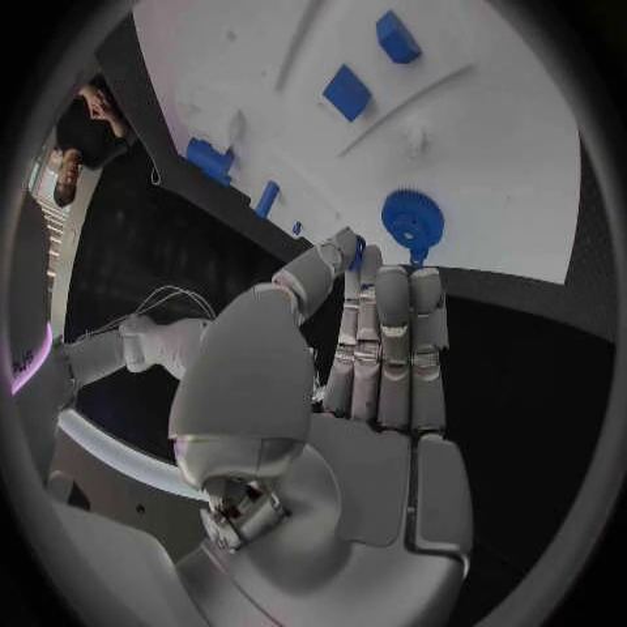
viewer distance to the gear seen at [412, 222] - 13.1cm
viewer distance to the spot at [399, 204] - 13.1cm
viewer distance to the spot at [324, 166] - 14.7cm
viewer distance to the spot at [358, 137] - 10.2cm
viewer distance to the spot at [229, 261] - 62.3cm
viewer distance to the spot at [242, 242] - 61.5cm
